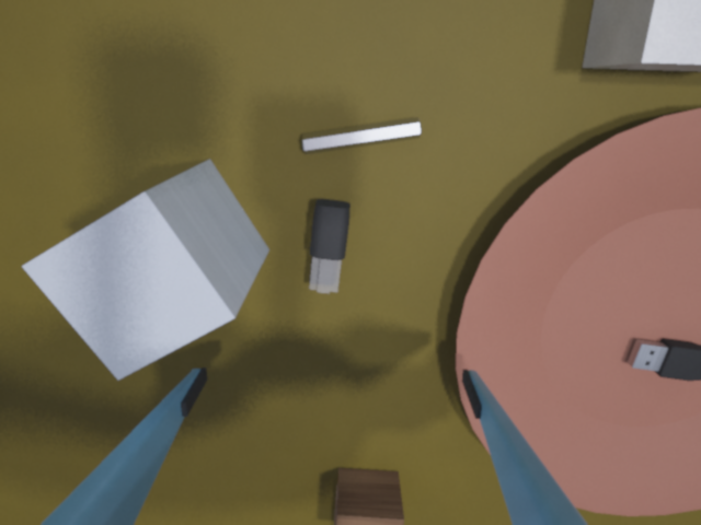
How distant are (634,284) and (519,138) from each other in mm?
81

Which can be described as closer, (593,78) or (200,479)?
(593,78)

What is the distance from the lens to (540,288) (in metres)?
0.20

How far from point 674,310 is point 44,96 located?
26.9 cm

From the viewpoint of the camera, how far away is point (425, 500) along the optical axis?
25.0cm

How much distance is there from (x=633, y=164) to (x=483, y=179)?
53 mm

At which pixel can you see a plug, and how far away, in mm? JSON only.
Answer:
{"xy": [329, 243], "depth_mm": 188}

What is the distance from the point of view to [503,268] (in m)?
0.19

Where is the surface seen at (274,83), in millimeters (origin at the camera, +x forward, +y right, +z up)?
(182, -28, 67)

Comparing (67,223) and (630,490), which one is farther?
(630,490)

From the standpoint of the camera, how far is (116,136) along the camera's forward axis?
188mm

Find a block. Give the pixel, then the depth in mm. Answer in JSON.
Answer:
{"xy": [154, 270], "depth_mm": 138}

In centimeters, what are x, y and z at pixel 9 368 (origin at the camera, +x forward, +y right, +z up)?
(22.3, -15.7, -4.9)

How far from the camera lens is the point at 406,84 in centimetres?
18.2

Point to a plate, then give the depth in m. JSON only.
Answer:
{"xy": [588, 316], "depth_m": 0.210}

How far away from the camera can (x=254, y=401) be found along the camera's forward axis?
0.23 metres

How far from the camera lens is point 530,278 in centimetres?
19.7

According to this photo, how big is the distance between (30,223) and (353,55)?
0.484 ft

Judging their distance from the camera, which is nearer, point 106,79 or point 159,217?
point 159,217

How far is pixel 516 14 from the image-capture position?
0.17 metres
